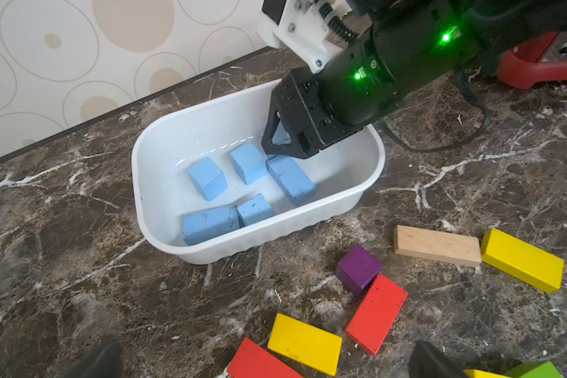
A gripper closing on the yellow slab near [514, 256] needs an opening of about 1.3 inches.
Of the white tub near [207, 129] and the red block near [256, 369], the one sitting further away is the white tub.
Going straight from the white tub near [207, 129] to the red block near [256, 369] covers 9.5 inches.
